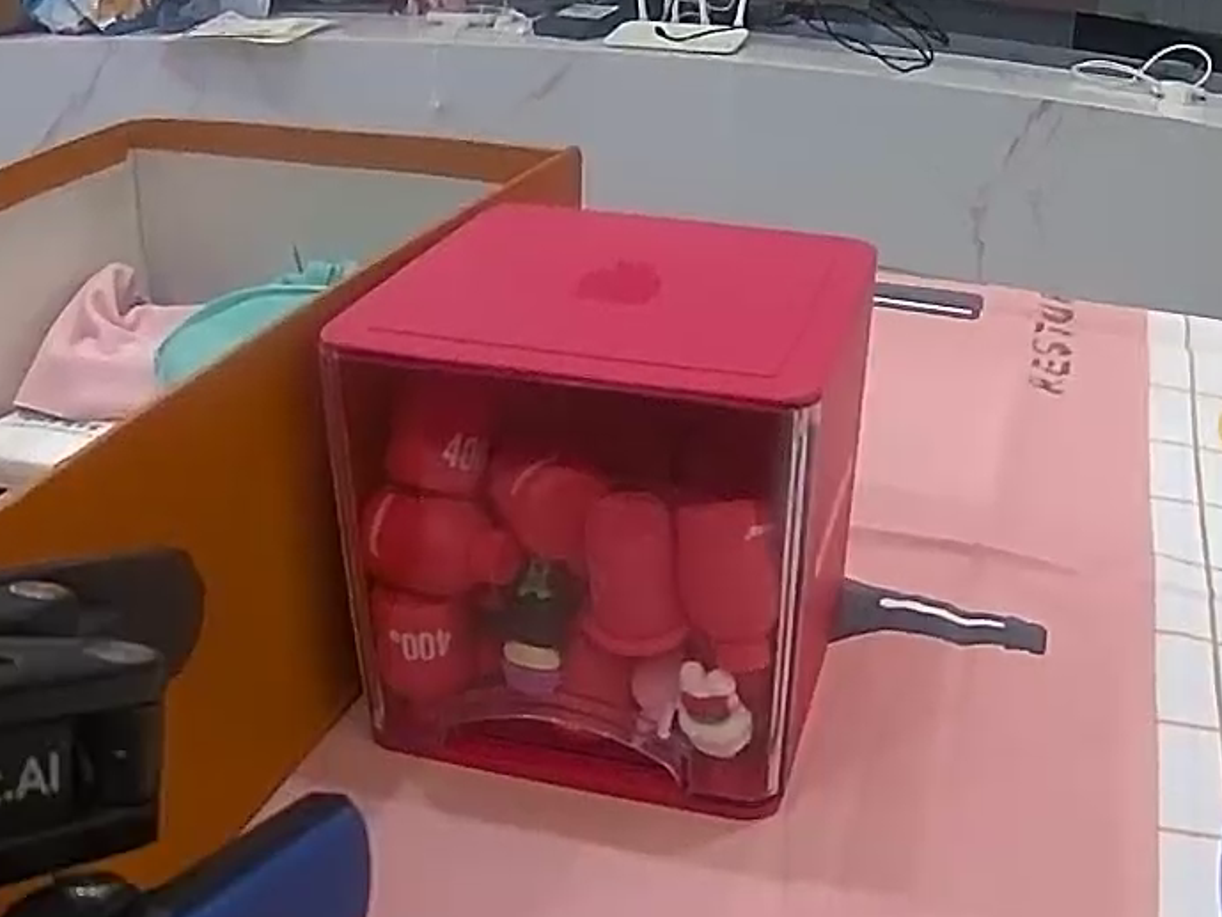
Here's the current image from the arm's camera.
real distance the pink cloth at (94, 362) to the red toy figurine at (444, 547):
210mm
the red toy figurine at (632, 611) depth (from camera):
318mm
